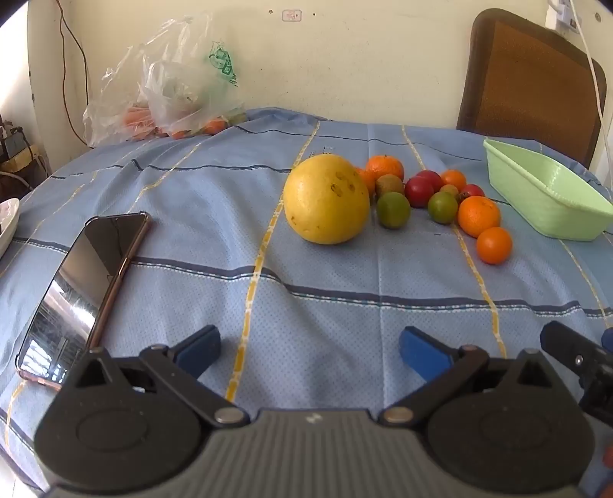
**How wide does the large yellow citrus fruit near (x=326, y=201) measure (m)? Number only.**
0.059

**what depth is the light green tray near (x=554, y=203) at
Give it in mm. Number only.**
202

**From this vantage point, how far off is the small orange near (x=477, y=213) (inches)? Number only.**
8.5

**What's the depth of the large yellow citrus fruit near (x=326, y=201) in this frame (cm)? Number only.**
17.7

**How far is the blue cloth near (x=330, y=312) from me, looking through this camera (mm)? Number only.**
169

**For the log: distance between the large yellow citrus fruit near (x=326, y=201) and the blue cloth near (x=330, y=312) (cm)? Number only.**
6.9

